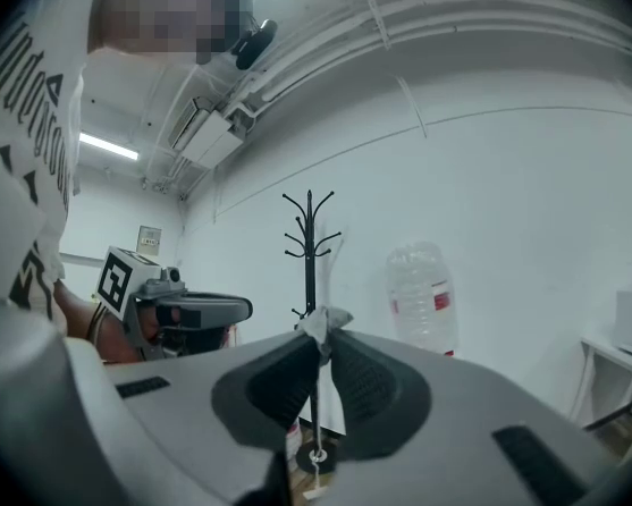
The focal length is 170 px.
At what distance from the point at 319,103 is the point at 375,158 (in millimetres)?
1041

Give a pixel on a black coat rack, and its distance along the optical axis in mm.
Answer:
(310, 241), 964 mm

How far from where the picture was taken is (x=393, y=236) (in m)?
0.93

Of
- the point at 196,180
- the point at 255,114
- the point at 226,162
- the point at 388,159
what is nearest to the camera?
the point at 388,159

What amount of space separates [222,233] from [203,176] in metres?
1.66

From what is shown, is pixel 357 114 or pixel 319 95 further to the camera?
pixel 319 95

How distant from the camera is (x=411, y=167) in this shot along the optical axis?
88.8cm

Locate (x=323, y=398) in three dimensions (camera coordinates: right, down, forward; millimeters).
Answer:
(47, 1035, 1016)

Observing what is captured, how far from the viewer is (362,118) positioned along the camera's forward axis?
1.11 meters

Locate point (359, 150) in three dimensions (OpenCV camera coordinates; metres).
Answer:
(0.311, -0.747, 1.107)

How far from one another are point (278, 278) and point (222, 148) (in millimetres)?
1909

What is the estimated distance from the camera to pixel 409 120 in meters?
0.90

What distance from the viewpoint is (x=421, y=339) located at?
0.57 meters

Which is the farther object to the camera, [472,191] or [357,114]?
[357,114]

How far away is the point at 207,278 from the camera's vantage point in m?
2.25

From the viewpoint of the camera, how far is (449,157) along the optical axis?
0.75 m

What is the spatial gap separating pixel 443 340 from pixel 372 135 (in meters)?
1.31

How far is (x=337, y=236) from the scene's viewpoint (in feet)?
3.73
